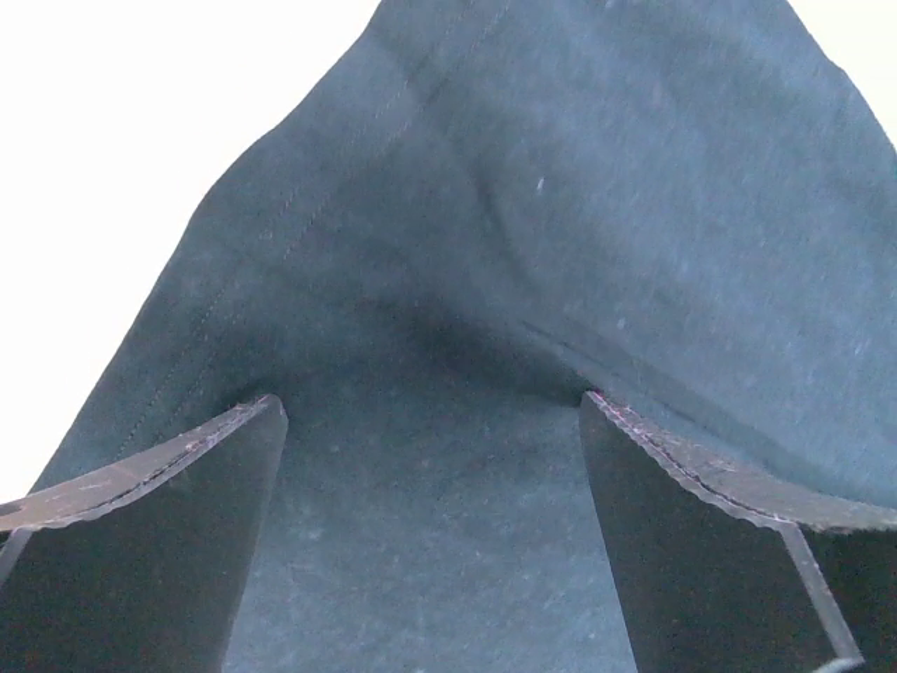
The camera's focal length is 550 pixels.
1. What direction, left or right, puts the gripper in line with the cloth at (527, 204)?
right
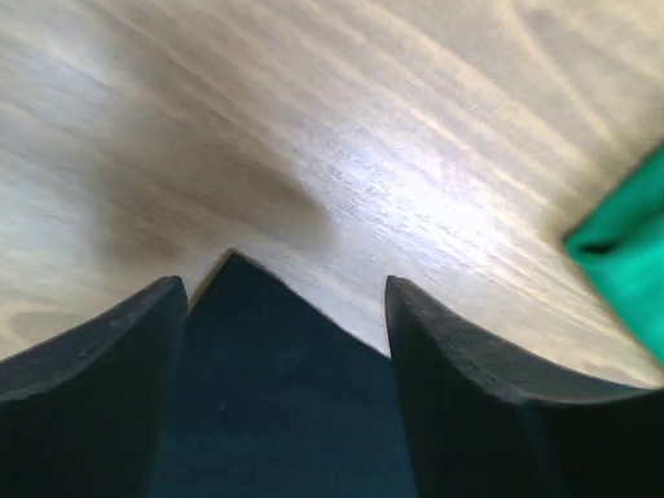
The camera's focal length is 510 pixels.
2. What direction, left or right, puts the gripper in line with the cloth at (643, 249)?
right
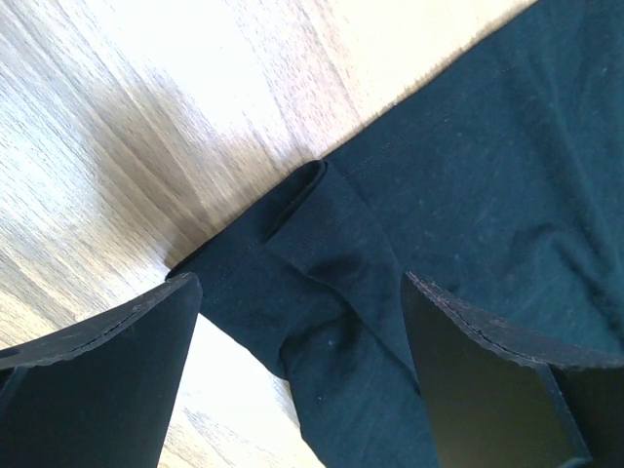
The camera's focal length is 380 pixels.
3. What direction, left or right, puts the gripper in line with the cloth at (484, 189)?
right
